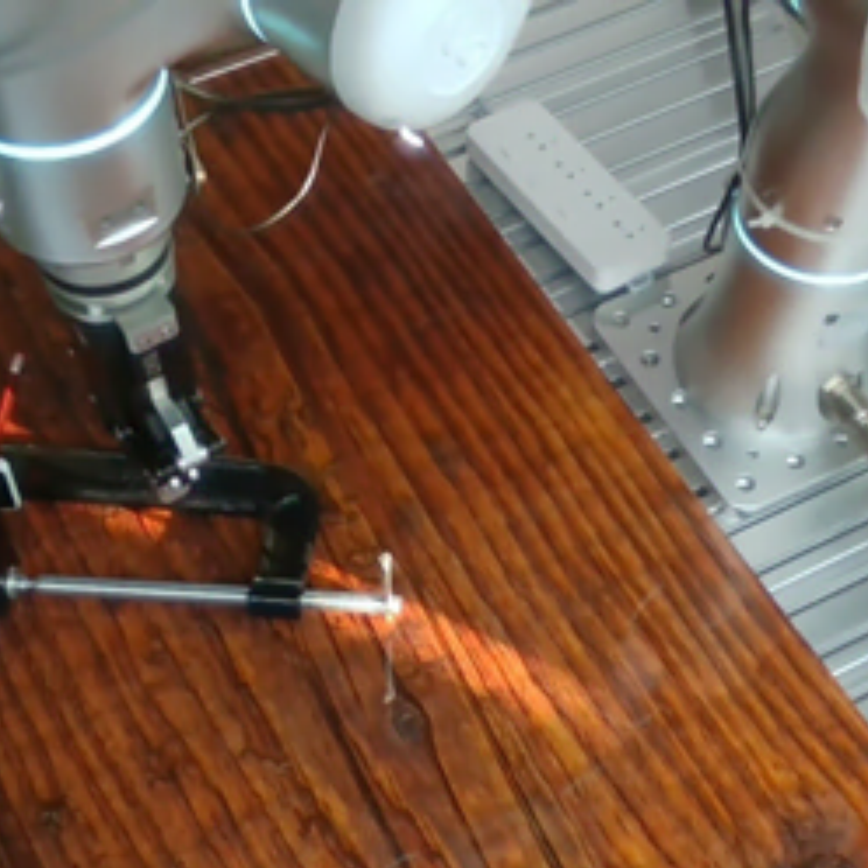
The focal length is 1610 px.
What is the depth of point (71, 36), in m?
0.659
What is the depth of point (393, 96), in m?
0.656
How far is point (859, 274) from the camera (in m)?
1.107
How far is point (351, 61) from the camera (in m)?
0.643
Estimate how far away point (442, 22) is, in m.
0.641
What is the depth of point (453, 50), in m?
0.657
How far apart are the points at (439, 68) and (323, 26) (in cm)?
5.0
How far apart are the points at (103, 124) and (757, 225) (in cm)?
54.4
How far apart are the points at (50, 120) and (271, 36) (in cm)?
10.1
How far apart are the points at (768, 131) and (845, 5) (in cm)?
13.2
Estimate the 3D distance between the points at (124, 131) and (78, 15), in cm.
7.0
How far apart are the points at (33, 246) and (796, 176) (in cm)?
52.2
